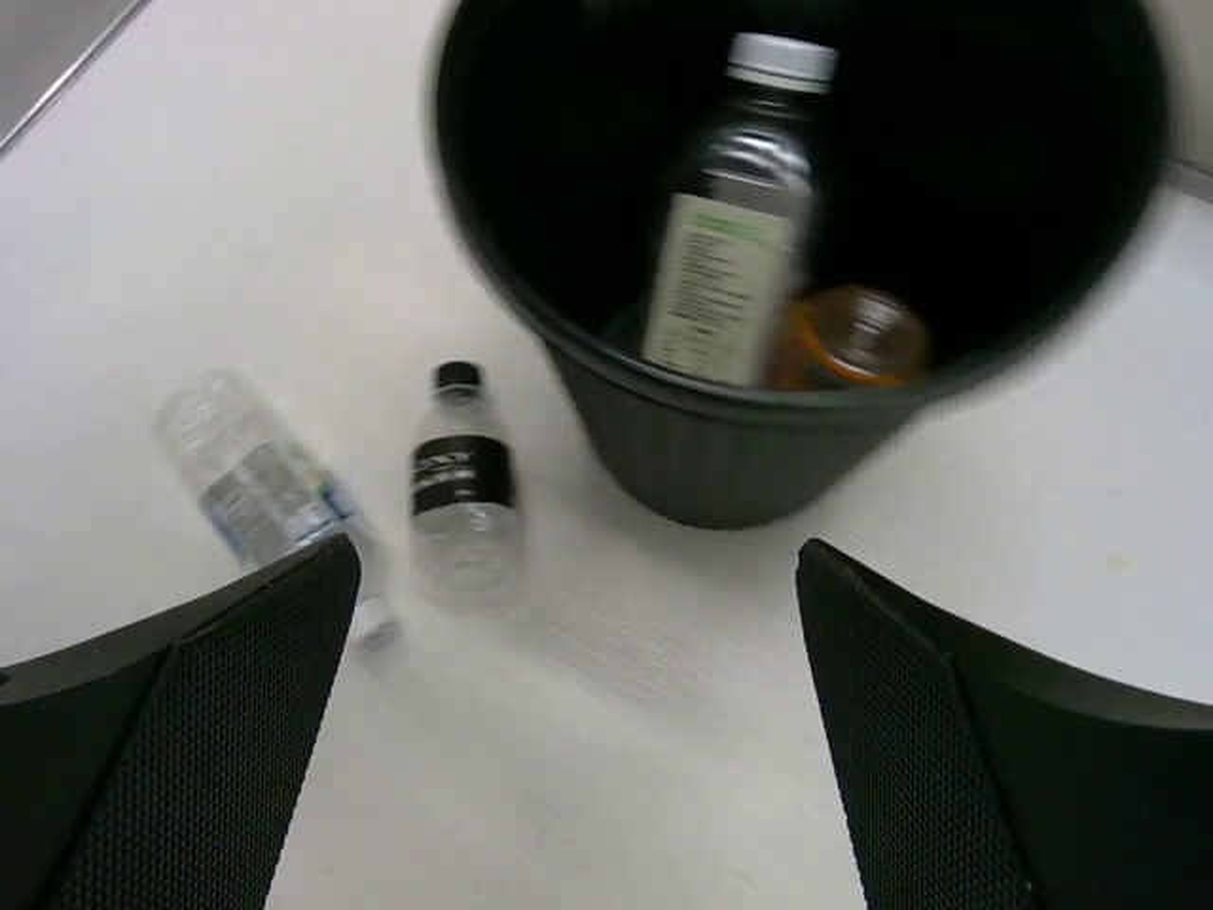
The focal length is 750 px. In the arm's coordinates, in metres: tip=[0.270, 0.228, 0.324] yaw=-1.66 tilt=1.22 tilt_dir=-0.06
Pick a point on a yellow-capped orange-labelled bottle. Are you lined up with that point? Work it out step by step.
Yellow-capped orange-labelled bottle: at (857, 338)
Where the gripper would land if it went straight down: (637, 662)
Gap right in the picture ≈ 0.114 m
Gap up in the picture ≈ 0.148 m
Picture right, in the arm's axes = (cos(yaw), sin(yaw)) = (cos(-1.66), sin(-1.66)) = (-0.089, -0.996)
Picture up, in the arm's axes = (-sin(yaw), cos(yaw)) = (0.996, -0.089)
Move = gap right × picture right + gap up × picture up = 0.114 × (-0.089, -0.996) + 0.148 × (0.996, -0.089) = (0.137, -0.127) m
New position = tip + move = (0.270, 0.228) + (0.137, -0.127) = (0.407, 0.101) m
Distance to move = √(0.137² + (-0.127)²) = 0.187 m
Lined up (within 0.02 m)? 0.187 ≥ 0.02, so no
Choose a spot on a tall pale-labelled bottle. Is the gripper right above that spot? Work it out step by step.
Tall pale-labelled bottle: at (730, 247)
Where the gripper would land if it went straight down: (637, 662)
Gap right in the picture ≈ 0.050 m
Gap up in the picture ≈ 0.174 m
Picture right, in the arm's axes = (cos(yaw), sin(yaw)) = (cos(-1.66), sin(-1.66)) = (-0.089, -0.996)
Picture up, in the arm's axes = (-sin(yaw), cos(yaw)) = (0.996, -0.089)
Move = gap right × picture right + gap up × picture up = 0.050 × (-0.089, -0.996) + 0.174 × (0.996, -0.089) = (0.169, -0.065) m
New position = tip + move = (0.270, 0.228) + (0.169, -0.065) = (0.439, 0.163) m
Distance to move = √(0.169² + (-0.065)²) = 0.181 m
Lined up (within 0.02 m)? 0.181 ≥ 0.02, so no
